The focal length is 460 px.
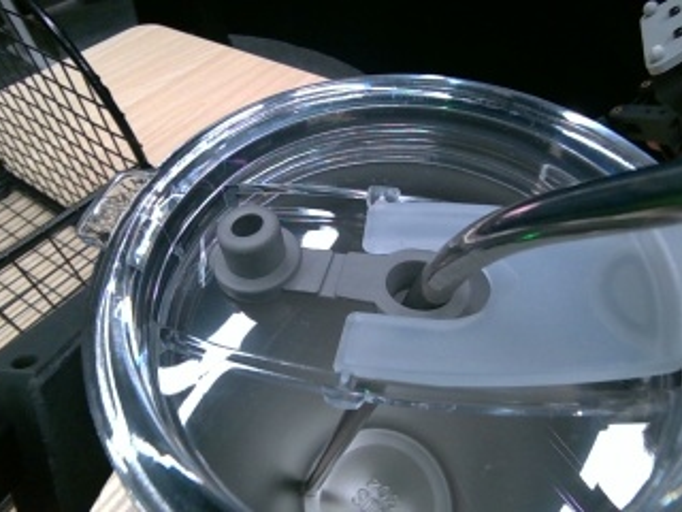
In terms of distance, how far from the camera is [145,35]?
47.9cm

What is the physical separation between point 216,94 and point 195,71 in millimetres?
50

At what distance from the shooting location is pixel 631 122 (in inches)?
9.76

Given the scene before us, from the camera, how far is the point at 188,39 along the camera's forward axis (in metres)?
0.468

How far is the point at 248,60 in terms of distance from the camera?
434 millimetres

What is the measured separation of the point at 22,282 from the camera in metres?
0.270

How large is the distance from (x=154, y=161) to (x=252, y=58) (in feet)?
0.524

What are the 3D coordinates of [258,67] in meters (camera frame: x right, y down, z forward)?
(-0.075, -0.173, 0.426)

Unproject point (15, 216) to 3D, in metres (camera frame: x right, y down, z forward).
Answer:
(-0.213, -0.026, 0.306)

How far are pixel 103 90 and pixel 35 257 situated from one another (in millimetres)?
169

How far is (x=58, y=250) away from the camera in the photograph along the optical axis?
26.7 cm

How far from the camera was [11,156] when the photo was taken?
0.330 m

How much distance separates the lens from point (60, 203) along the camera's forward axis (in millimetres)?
308
